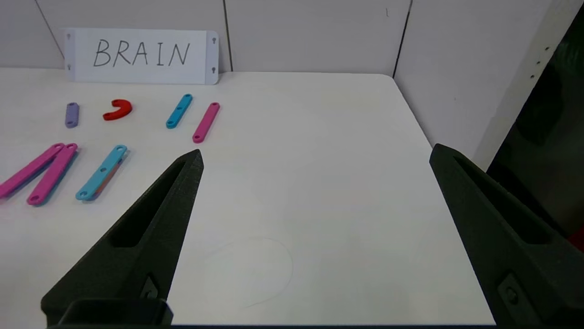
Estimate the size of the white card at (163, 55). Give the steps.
Physical size ≈ 34.6 cm
Opposite edges: (64, 54), (218, 57)
Apparent size = sqrt((218 - 64)^2 + (57 - 54)^2) = 154 px
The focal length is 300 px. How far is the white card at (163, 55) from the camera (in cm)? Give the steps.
Depth = focal length * physical size / apparent size = 300 * 34.6 / 154 = 67.4 cm
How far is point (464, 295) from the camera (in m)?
0.31
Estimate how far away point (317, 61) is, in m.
0.72
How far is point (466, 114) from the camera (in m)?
0.42
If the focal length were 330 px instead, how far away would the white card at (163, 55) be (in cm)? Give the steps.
Depth = focal length * physical size / apparent size = 330 * 34.6 / 154 = 74.1 cm
